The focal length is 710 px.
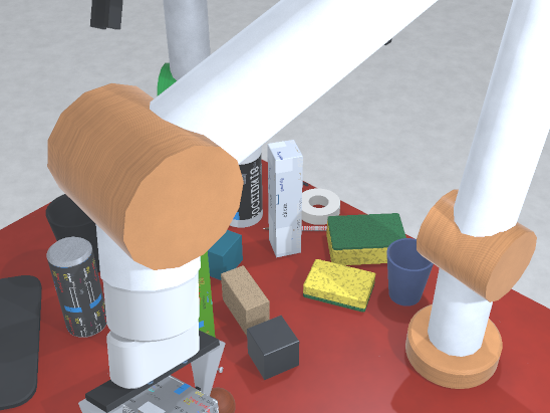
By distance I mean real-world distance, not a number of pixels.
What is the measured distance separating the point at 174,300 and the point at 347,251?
1.840 feet

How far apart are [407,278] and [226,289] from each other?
0.243 m

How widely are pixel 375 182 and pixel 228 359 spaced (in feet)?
6.077

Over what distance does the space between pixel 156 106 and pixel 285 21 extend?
102mm

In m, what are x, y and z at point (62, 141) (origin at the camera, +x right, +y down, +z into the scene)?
(-0.138, -0.043, 0.474)

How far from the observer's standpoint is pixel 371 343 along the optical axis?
3.059ft

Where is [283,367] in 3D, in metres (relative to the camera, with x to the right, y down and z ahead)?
(0.011, 0.200, 0.892)

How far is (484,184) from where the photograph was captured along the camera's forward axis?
2.373 ft

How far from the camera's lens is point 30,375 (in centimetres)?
89.0

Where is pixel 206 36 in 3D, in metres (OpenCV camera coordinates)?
(-0.107, -0.265, 1.122)

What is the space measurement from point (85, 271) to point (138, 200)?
0.484 meters

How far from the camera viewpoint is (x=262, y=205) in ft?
3.690

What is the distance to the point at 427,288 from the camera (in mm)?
1007

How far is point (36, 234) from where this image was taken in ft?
3.627

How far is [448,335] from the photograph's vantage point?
854mm

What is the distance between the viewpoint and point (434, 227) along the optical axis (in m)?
0.785

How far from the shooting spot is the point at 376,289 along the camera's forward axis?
1007 millimetres

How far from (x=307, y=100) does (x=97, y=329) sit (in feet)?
1.861
